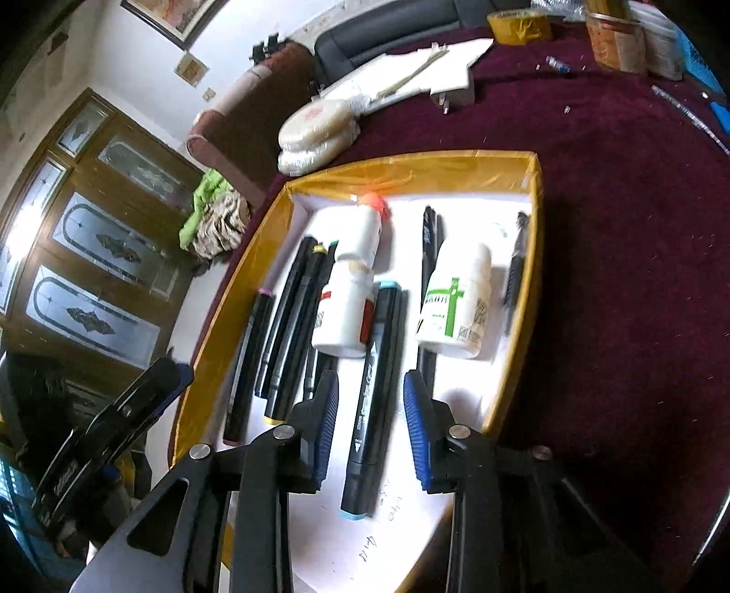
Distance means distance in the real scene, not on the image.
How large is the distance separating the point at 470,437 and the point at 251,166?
4.482 feet

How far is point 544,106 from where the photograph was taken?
0.565 ft

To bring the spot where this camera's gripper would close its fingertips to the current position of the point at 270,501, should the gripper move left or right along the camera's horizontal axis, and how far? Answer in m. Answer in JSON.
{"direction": "left", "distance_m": 0.023}

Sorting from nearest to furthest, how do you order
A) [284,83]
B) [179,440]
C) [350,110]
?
[179,440] → [350,110] → [284,83]

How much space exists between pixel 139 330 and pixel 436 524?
3087mm

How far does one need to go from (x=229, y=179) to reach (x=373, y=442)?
4.572ft

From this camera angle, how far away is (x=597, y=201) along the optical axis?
126mm

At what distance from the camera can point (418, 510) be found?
11.7 cm

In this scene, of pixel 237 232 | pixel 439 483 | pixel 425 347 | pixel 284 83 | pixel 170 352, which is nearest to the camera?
pixel 439 483

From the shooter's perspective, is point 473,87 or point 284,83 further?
point 284,83

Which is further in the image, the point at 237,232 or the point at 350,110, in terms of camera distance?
the point at 237,232

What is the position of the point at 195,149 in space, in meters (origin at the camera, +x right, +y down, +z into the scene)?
(-0.769, -0.716, 0.940)

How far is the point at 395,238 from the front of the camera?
198mm

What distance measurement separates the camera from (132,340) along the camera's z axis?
2.063 metres

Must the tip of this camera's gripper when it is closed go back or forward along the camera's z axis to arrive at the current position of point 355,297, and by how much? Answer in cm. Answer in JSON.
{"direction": "forward", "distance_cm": 3.2}

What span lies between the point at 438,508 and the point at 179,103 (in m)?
3.076

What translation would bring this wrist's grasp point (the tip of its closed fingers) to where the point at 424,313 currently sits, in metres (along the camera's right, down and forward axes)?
(0.027, -0.034, 0.005)

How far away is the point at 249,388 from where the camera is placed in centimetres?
21.5

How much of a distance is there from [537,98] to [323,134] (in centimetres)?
24.8

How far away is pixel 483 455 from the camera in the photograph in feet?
0.218

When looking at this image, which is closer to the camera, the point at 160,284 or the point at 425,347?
the point at 425,347

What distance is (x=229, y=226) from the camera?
60.89 inches

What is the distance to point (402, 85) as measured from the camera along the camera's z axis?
1.023 ft

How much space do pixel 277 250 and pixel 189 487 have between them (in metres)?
0.236

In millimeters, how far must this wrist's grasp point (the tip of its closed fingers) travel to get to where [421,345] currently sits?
34

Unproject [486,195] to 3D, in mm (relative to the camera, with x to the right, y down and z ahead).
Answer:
(80, -76, 165)

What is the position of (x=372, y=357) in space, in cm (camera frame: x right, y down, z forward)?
(0.3, 2.7, 15.4)
